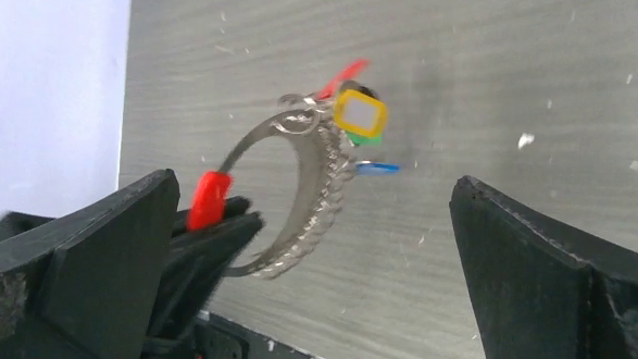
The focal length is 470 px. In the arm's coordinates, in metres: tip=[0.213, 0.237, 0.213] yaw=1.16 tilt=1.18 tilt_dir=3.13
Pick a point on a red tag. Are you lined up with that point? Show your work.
Red tag: at (207, 211)
Going straight down, the gripper lands at: (538, 192)
Error right in the picture ≈ -0.104 m
Error up in the picture ≈ -0.011 m
Picture right, in the arm's axes = (cos(yaw), sin(yaw)) = (cos(1.16), sin(1.16)) = (0.399, 0.917)
Picture up, in the arm's axes = (-sin(yaw), cos(yaw)) = (-0.917, 0.399)
Move = error right × picture right + error up × picture up = -0.104 × (0.399, 0.917) + (-0.011) × (-0.917, 0.399) = (-0.031, -0.100) m
Goal = tip + move = (0.213, 0.237) + (-0.031, -0.100) = (0.182, 0.137) m
Length of the move = √((-0.031)² + (-0.100)²) = 0.105 m
Lined up (within 0.02 m)? 0.105 ≥ 0.02, so no
